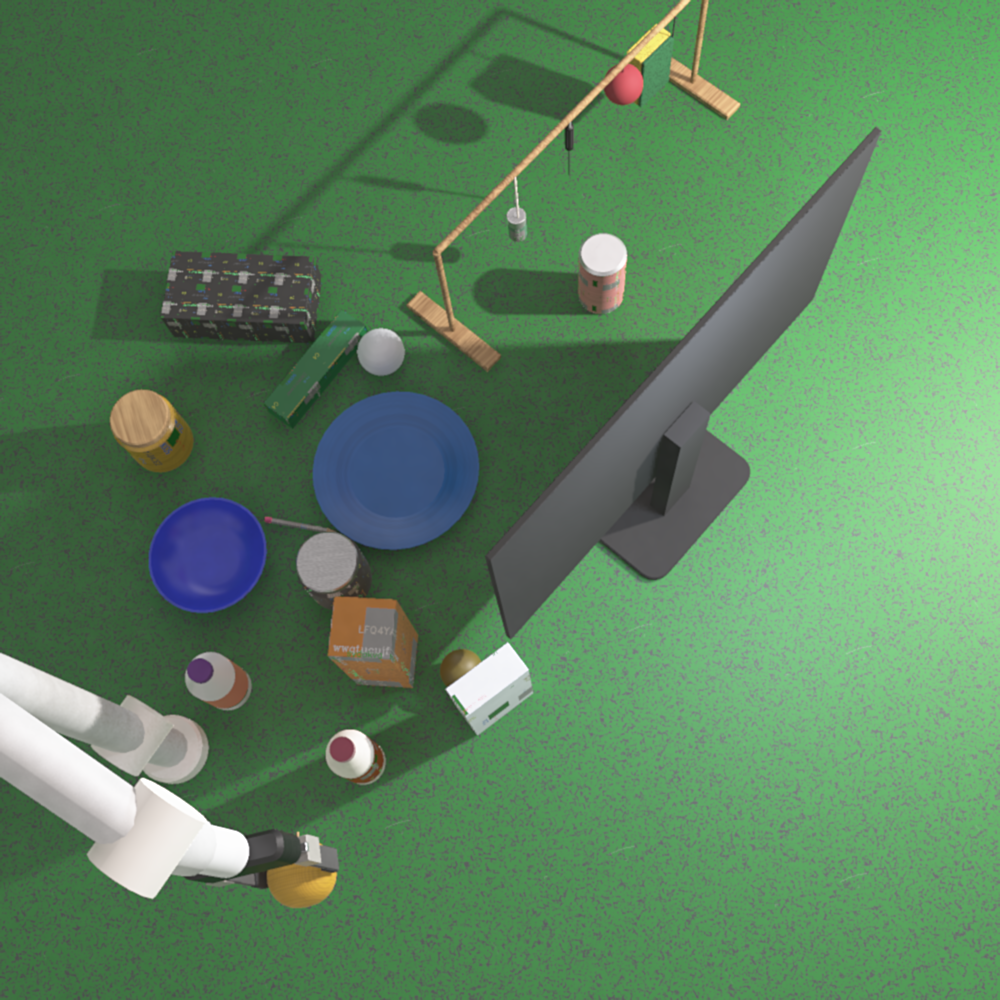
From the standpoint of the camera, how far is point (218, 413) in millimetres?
1736

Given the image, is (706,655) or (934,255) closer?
(706,655)

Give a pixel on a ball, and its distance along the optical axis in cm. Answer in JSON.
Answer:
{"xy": [381, 352], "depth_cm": 168.2}

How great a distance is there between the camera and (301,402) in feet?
5.56

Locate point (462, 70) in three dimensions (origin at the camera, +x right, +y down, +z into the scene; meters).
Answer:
(-0.059, -0.679, 1.894)

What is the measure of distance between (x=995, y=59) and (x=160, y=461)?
139.5 centimetres

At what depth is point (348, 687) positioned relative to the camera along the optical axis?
5.256ft

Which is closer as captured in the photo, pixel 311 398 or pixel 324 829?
pixel 324 829

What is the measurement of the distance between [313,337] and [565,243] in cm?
40.0

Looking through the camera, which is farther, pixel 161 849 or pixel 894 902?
pixel 894 902

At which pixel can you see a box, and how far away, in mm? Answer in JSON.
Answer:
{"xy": [491, 688], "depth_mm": 1411}

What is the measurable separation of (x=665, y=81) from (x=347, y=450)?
2.344 ft

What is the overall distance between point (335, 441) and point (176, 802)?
2.565 ft

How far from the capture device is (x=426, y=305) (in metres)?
1.76

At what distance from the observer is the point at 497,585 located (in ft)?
4.01

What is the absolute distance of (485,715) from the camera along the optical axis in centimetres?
148.4

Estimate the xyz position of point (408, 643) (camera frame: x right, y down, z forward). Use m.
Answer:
(-0.117, 0.184, 1.535)

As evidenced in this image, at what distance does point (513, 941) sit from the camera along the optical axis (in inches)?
58.73

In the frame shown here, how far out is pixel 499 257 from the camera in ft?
5.87
